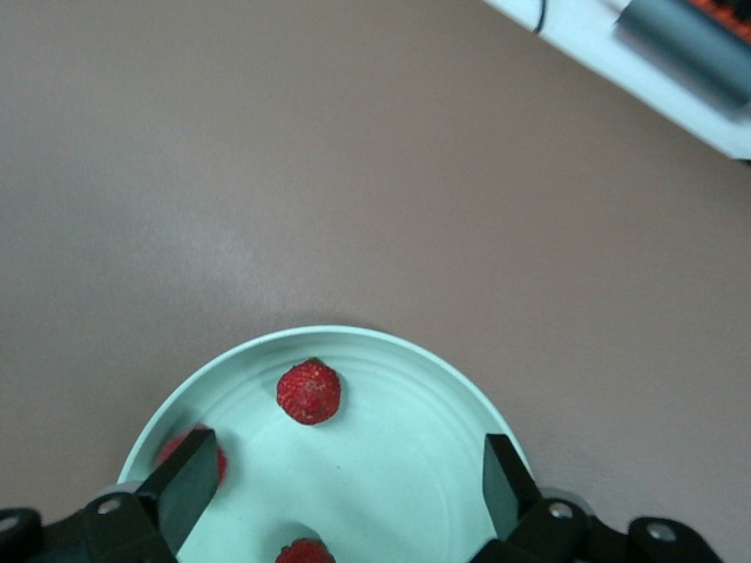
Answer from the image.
How long is a straight line from the fingertips to the mint plate near (399,365)? Reply in plain English.
Estimated at 7.3 cm.
